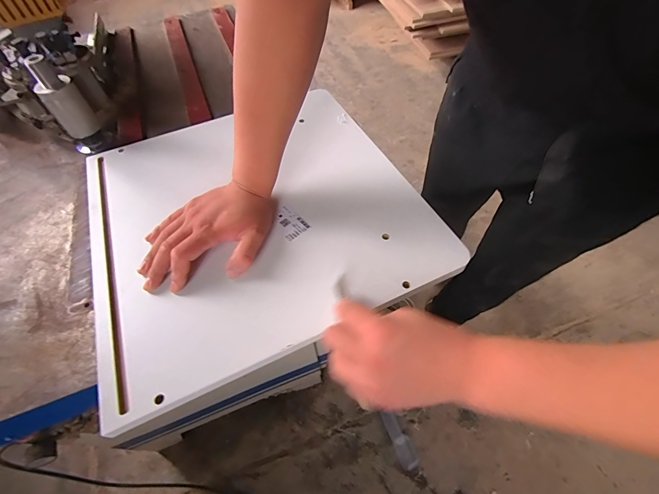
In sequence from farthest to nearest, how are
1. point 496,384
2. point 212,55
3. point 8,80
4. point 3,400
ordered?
point 212,55 → point 8,80 → point 3,400 → point 496,384

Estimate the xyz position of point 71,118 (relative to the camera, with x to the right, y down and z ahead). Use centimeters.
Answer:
(-44.1, -22.0, 56.7)

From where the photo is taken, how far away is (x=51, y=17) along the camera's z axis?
2.084ft

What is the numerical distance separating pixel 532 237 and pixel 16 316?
2.514 feet

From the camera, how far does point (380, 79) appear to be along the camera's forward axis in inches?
87.27

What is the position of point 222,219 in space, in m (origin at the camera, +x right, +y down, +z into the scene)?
(-0.130, -0.033, 0.403)

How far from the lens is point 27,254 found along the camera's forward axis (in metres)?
0.474

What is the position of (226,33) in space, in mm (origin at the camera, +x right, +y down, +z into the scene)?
(-269, -556, 866)

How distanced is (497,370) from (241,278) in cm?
28.5

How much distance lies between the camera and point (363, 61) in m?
2.376

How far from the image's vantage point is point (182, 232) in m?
0.401

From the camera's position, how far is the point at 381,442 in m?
1.005

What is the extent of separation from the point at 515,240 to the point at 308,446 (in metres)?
0.845

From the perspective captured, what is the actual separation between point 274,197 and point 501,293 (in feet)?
2.017

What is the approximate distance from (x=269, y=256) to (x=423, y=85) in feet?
6.615

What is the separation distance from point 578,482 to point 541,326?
0.447 metres

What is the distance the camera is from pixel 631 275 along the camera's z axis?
1.248m

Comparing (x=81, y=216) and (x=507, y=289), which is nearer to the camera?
(x=81, y=216)

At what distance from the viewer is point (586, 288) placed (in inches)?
49.41

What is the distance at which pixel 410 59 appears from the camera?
2.216 meters

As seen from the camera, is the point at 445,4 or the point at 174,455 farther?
the point at 445,4

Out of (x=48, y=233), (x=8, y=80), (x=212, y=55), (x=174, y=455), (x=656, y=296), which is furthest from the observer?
(x=656, y=296)

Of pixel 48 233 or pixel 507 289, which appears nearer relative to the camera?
pixel 48 233
